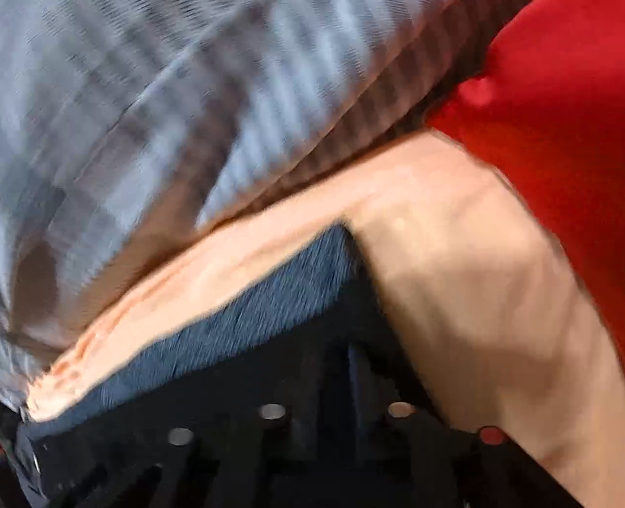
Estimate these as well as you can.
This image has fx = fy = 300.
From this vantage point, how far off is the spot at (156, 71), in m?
0.114 m

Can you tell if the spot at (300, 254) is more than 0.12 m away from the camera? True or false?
true

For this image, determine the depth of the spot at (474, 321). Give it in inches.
5.3 in

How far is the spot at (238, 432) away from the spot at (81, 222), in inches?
7.5 in

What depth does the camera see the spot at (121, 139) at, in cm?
13.6 cm

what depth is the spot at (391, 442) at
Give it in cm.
6.6 cm

